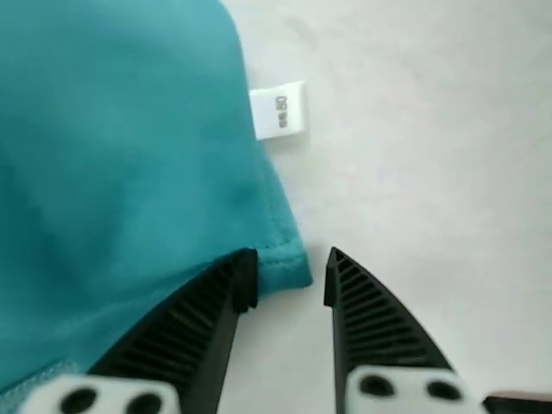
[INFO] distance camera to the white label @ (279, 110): 0.115 meters
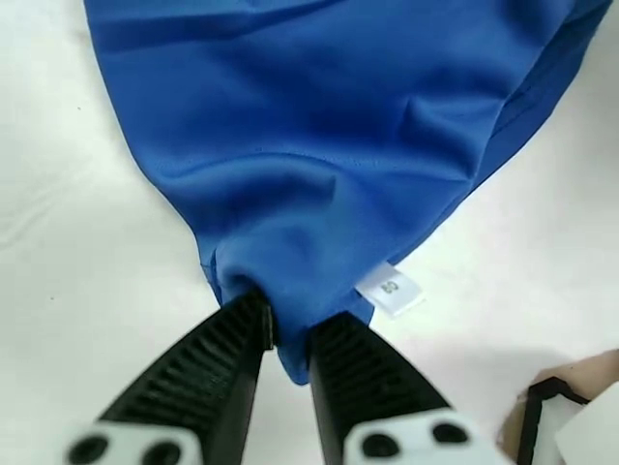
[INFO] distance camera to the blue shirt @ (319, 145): 0.171 meters
